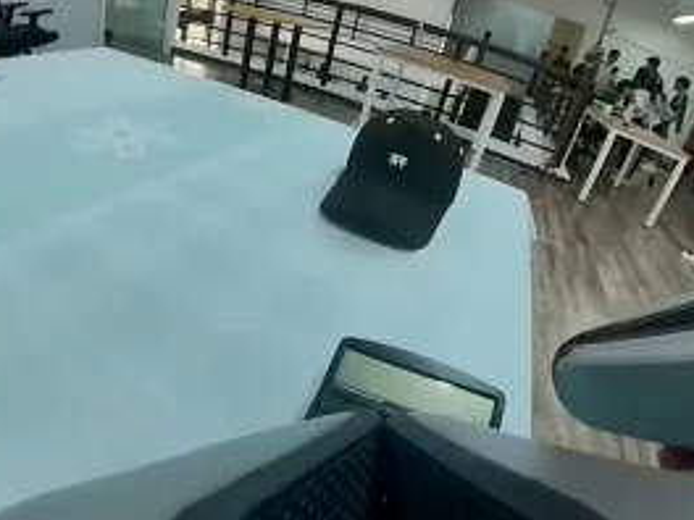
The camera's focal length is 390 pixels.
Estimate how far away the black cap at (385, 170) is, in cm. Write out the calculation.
True size ≈ 15.0 cm
Edges: (350, 152), (450, 204)
Apparent size = √((450 - 350)² + (204 - 152)²) = 113 px
Depth = focal length × true size / apparent size = 390 × 15.0 / 113 = 51.8 cm
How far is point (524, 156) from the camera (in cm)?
368.6
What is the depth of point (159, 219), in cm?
37.5
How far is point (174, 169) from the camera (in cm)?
47.1
